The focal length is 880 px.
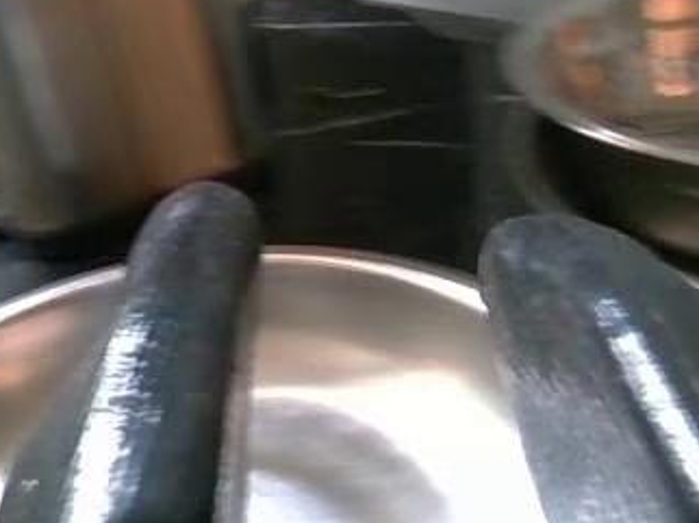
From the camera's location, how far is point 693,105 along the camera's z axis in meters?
0.280

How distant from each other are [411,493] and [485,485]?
0.016 metres

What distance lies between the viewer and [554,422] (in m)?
0.080

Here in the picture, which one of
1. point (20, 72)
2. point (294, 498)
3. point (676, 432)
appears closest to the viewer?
point (676, 432)

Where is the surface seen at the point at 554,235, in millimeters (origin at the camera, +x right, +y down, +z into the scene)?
(20, -3, 89)

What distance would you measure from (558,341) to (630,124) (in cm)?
22.7

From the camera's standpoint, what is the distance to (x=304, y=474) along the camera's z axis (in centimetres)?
19.6

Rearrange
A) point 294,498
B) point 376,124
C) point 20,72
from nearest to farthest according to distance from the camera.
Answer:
1. point 294,498
2. point 20,72
3. point 376,124

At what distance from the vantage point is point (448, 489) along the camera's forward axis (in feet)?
0.626

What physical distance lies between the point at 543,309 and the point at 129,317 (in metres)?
0.038

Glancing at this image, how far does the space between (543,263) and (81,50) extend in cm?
25.4

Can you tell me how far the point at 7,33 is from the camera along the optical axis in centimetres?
28.8

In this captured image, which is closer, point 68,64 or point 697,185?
point 697,185

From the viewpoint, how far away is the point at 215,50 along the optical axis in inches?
12.85

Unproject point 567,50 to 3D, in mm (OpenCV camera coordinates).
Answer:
(69, -68, 282)

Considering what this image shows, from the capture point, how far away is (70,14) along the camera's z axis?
0.291m

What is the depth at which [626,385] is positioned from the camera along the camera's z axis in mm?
68

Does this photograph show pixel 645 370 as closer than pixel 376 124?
Yes

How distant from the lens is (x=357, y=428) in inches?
7.94

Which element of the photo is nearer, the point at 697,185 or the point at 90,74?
the point at 697,185

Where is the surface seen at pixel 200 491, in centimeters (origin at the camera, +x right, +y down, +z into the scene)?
(-1.0, 1.5, 5.8)

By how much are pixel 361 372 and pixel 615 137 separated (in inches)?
3.46
